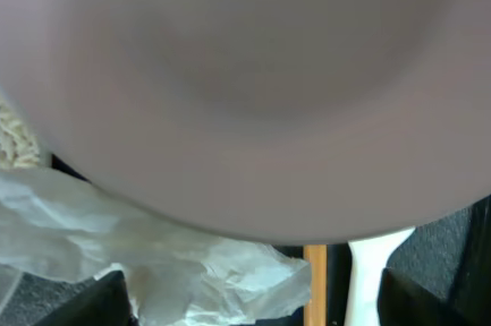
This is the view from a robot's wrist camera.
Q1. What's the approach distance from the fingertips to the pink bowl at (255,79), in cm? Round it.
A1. 4 centimetres

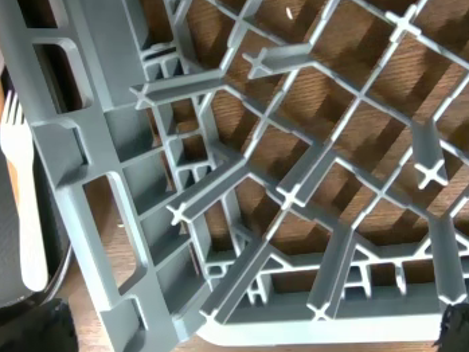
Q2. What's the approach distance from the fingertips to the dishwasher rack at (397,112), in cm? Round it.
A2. 16 centimetres

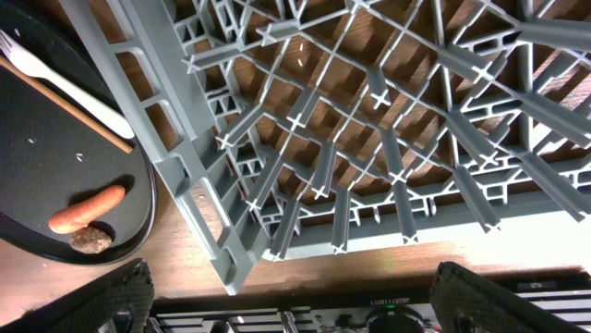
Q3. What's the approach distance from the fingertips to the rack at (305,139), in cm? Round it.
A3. 20 centimetres

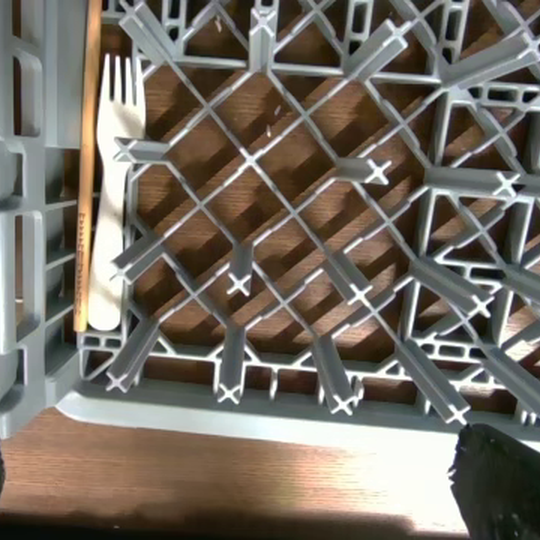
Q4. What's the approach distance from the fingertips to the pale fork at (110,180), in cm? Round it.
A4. 20 centimetres

